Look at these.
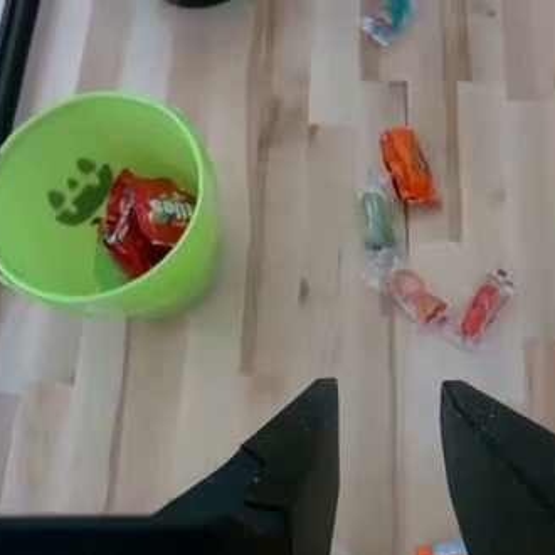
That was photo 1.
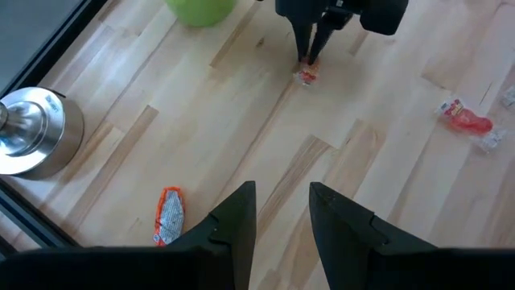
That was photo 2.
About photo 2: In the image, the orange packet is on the left.
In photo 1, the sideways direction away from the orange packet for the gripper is left.
